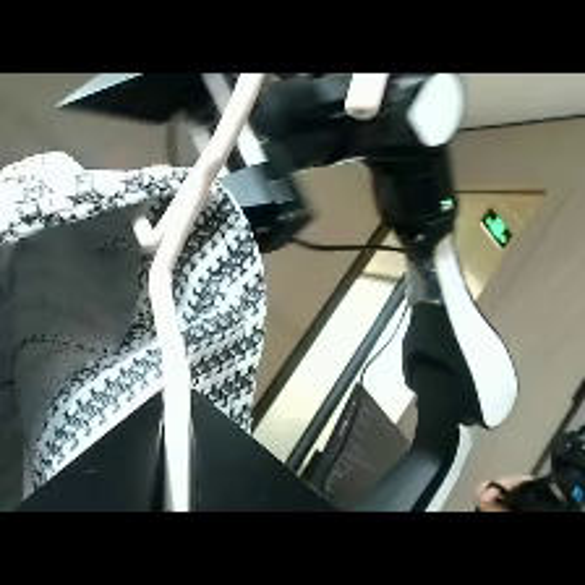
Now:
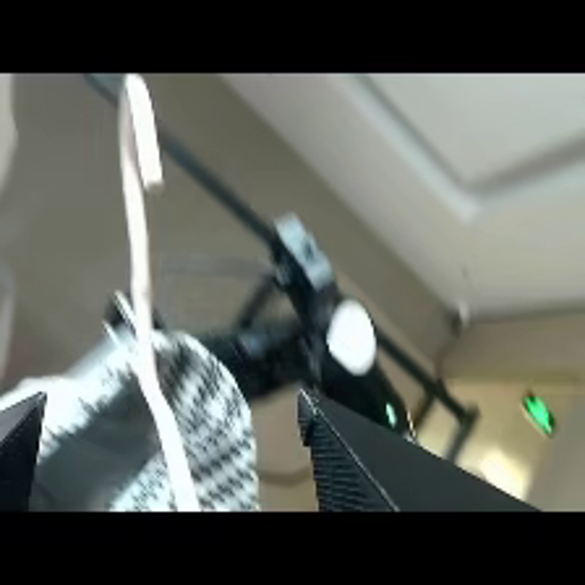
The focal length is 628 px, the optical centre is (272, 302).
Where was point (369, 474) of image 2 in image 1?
on the gripper
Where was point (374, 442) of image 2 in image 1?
on the gripper
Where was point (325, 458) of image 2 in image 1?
on the gripper
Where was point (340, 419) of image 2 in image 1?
on the gripper
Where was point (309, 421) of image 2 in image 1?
on the gripper
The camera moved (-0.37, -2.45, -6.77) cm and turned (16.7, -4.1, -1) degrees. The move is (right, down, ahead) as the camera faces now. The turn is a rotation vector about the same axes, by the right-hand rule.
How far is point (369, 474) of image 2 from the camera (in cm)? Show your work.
In image 1: it moves with the camera, so can't triangulate
Depth by eye ≈ 12.0 cm
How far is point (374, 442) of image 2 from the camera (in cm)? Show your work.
In image 1: it moves with the camera, so can't triangulate
Depth by eye ≈ 12.8 cm
